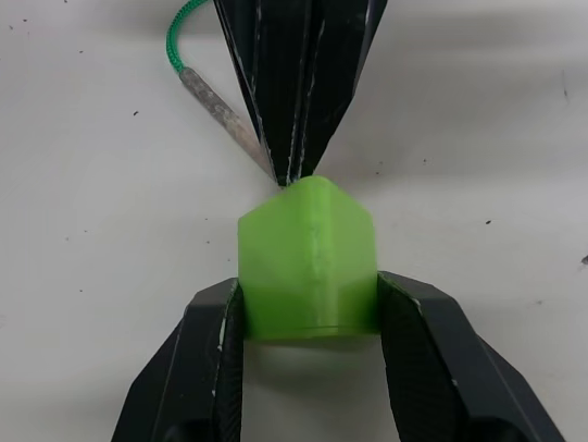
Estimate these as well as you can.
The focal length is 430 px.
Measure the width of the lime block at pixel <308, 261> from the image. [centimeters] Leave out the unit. 3.0
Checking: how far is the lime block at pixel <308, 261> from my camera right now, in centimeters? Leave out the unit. 7.7
